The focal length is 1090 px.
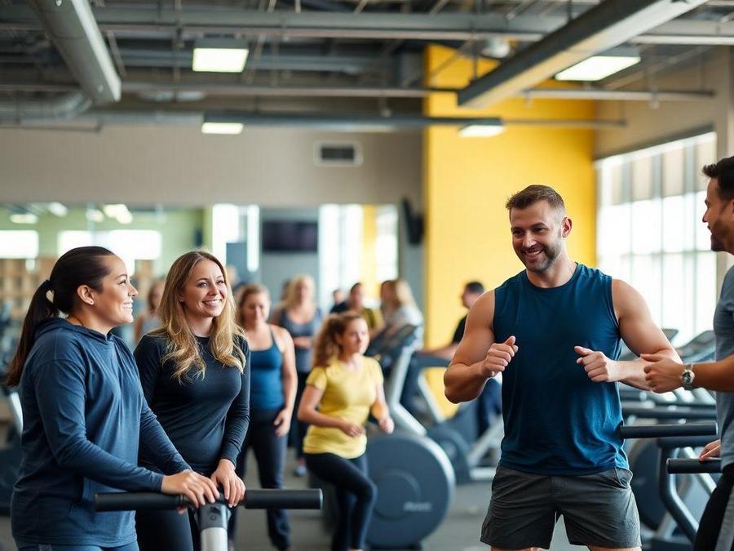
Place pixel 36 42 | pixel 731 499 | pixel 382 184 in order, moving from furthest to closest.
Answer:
pixel 382 184 > pixel 36 42 > pixel 731 499

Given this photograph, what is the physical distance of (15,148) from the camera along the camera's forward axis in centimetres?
1186

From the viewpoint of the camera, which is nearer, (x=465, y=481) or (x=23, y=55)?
(x=465, y=481)

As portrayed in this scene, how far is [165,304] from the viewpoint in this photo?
136 inches

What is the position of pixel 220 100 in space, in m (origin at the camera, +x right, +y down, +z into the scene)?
(-1.68, -2.01, 12.56)

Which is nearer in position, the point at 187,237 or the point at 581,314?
the point at 581,314

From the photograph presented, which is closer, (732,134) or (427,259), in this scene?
(732,134)

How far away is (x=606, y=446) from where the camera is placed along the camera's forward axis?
288cm

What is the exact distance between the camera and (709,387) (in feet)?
8.04

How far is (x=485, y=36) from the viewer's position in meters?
7.17

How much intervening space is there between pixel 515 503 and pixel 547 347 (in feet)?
1.42

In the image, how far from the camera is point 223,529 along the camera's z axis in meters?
2.30

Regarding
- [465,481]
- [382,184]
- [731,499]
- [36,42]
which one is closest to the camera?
[731,499]

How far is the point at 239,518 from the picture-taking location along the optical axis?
6955mm

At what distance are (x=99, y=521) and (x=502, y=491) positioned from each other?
1076mm

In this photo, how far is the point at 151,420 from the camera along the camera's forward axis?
9.66 ft

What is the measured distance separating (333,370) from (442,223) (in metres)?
6.35

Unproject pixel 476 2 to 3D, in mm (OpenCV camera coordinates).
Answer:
(756, -1877, 7537)

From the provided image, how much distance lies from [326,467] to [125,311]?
2.50m

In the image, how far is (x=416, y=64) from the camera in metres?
11.2

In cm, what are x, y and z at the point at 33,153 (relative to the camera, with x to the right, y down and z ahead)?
(-364, -132, 1188)

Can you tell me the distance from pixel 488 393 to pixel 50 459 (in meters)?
6.75

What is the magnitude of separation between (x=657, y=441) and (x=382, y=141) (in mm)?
9215
